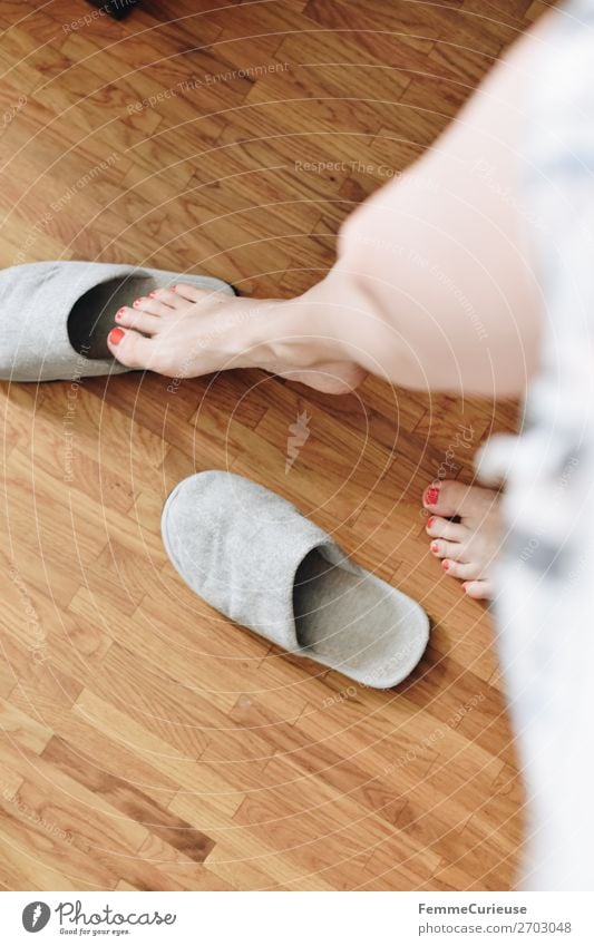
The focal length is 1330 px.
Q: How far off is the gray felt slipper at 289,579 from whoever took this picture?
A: 114.3 cm.
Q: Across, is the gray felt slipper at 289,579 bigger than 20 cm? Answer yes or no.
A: No.
